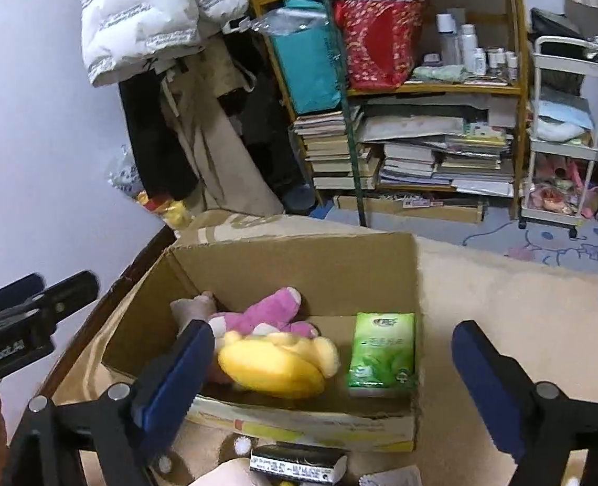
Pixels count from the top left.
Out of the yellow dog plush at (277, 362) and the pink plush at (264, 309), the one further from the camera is the pink plush.
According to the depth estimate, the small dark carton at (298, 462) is 8 inches from the camera.
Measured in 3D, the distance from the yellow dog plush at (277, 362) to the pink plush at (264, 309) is 4 inches.
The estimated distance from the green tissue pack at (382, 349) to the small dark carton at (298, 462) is 5 inches.
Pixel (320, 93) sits 32 inches from the camera.
